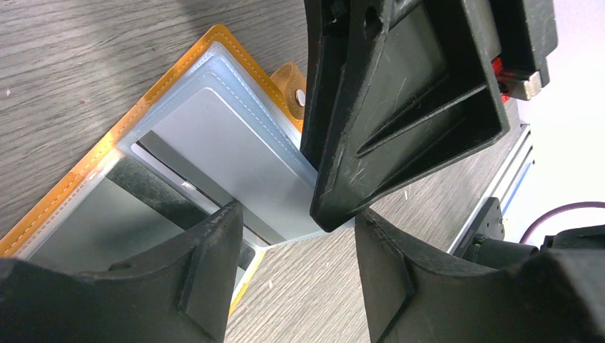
* **3D dist the surface at [503, 123] to the surface at [120, 65]:** 158 millimetres.
* **3D dist the surface at [511, 193] to the surface at [16, 70]:** 576 millimetres.
* **3D dist the surface at [130, 255] to the surface at [110, 60]:** 85 millimetres.
* **measured depth of the surface at [110, 60]:** 133 millimetres.
* **the surface at [511, 193] camera distance:** 482 millimetres.
* **proximity winner the surface at [551, 121] vs the surface at [503, 123]:** The surface at [503, 123].
* **the surface at [130, 255] depth (from camera):** 134 millimetres.
